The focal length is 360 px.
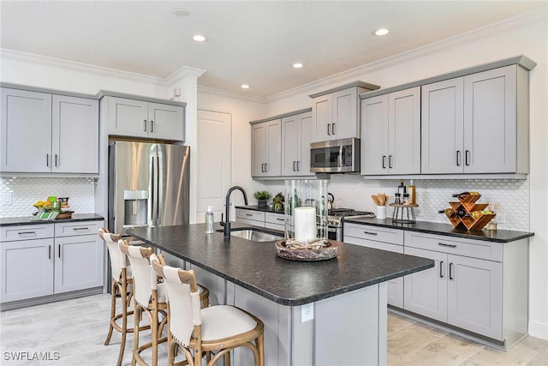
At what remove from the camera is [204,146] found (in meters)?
5.62

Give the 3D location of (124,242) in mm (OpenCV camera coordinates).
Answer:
(-973, 385, 2314)

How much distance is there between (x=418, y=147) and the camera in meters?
3.60

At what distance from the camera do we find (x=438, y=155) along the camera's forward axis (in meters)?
3.42

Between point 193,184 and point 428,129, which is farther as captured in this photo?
point 193,184

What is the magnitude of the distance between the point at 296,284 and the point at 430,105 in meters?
2.72

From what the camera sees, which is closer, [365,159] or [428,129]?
[428,129]

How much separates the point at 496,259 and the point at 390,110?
183 centimetres

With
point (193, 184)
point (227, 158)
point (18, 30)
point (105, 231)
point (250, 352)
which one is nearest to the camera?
point (250, 352)

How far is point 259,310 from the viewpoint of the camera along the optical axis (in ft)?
6.07

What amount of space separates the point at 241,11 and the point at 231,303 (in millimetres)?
2399

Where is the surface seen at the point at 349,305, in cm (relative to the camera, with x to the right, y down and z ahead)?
(37, 60, 175)

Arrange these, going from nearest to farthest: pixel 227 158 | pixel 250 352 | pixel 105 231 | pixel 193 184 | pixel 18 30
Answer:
pixel 250 352 → pixel 105 231 → pixel 18 30 → pixel 193 184 → pixel 227 158

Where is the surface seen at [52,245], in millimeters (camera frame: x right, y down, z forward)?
(-2430, 686, 3902)

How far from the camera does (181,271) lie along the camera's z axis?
1522 mm

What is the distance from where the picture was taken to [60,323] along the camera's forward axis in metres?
3.32

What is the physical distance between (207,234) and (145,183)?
5.86 feet

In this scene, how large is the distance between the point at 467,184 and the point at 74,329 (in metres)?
3.95

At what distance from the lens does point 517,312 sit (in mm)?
2955

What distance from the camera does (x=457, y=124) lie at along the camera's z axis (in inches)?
129

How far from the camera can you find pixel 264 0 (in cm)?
288

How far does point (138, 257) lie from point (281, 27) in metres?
2.48
